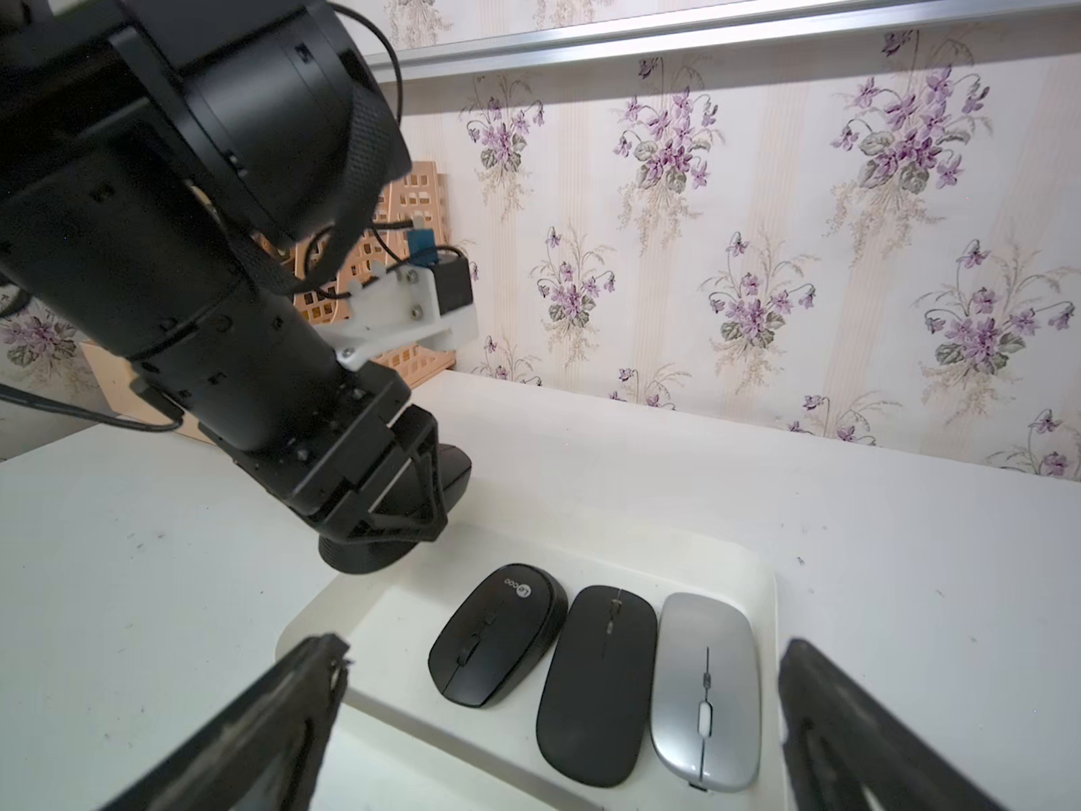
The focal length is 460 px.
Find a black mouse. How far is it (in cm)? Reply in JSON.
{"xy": [592, 716], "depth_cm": 24.6}
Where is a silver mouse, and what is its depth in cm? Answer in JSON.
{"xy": [705, 711], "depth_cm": 24.8}
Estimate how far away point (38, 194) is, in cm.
12.7
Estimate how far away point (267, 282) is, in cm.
17.2
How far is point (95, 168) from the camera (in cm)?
13.3
